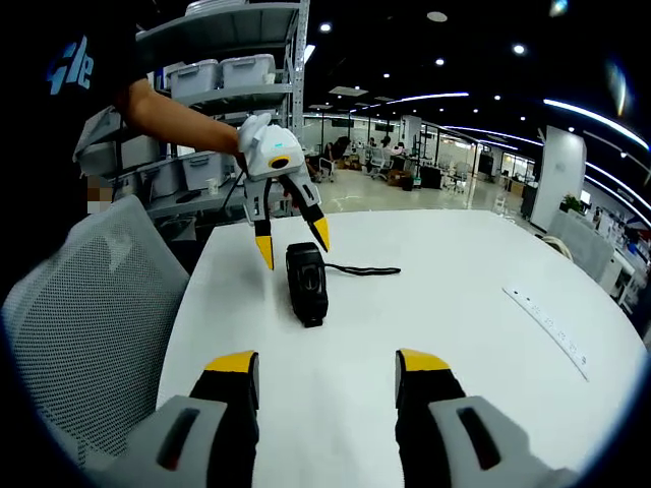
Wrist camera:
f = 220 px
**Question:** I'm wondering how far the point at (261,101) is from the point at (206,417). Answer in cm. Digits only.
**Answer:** 140

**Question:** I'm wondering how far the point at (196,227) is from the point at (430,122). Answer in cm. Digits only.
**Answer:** 657

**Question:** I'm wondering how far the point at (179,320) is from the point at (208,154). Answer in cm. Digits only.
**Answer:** 110

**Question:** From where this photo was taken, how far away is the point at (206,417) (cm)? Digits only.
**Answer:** 5

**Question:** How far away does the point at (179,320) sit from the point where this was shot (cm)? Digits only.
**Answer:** 25

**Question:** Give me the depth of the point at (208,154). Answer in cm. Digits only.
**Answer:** 99

